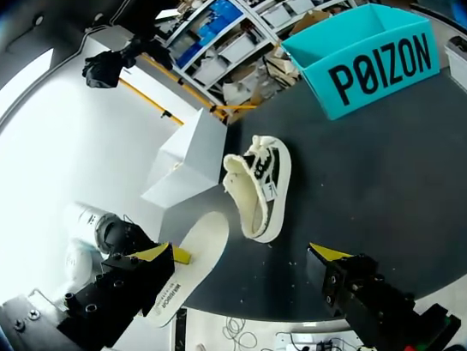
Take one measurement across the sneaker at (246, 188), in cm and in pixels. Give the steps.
Real span ~ 13.4 cm
Edges: (224, 187), (287, 190)
Span in pixels = sqrt((287 - 224)**2 + (190 - 187)**2) = 63 px
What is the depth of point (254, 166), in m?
0.351
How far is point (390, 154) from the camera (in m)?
0.251
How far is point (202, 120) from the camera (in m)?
0.634
